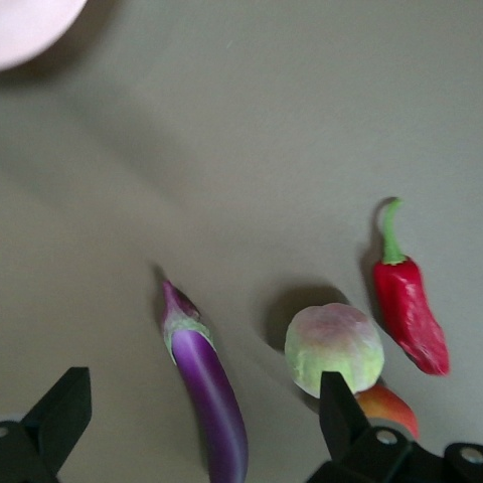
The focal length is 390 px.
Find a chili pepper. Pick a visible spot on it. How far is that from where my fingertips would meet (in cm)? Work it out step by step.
Where the fingertips would meet: pixel (206, 393), depth ≈ 16.4 cm
Chili pepper: pixel (412, 326), depth ≈ 32.0 cm
Ahead = object depth - fingertip depth = 32.0 - 16.4 = 15.6 cm
Right of the fingertips ≈ 16.0 cm
Down from the fingertips ≈ 0.4 cm
Distance = √(ahead² + right² + down²) = √(15.6² + 16.0² + 0.4²) = 22.3 cm
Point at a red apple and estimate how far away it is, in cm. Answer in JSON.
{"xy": [378, 401], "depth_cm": 33.6}
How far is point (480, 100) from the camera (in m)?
0.292
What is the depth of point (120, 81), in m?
0.279
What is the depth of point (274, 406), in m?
0.386
